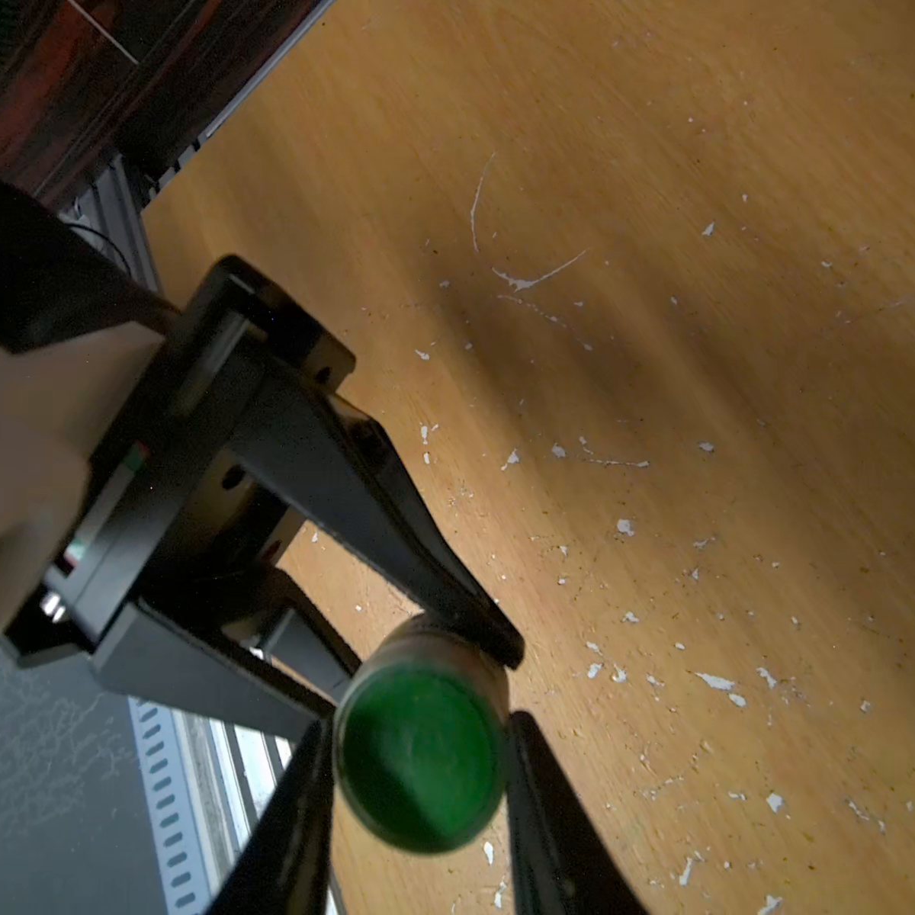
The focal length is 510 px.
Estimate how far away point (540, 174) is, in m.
0.316
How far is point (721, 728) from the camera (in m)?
0.226
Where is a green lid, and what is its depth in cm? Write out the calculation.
Position in the image: (422, 783)
Edge pixels: (338, 758), (501, 758)
Apparent size = 501 − 338 = 163 px
Real size ≈ 2.8 cm
Distance from the camera = focal length × real size ÷ apparent size = 510 × 2.8 ÷ 163 = 8.8 cm
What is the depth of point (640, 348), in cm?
27.0
